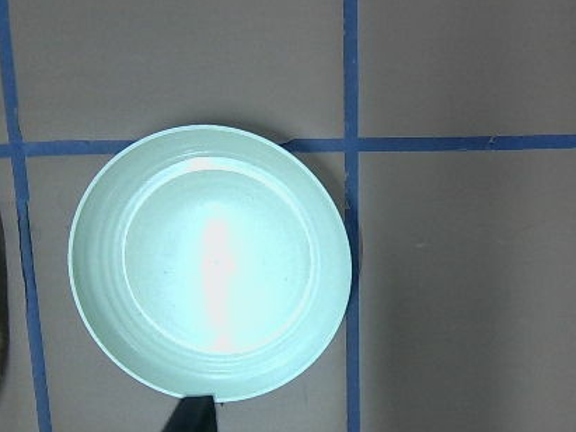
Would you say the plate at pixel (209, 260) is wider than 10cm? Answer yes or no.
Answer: Yes.
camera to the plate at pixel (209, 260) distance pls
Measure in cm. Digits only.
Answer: 47.6
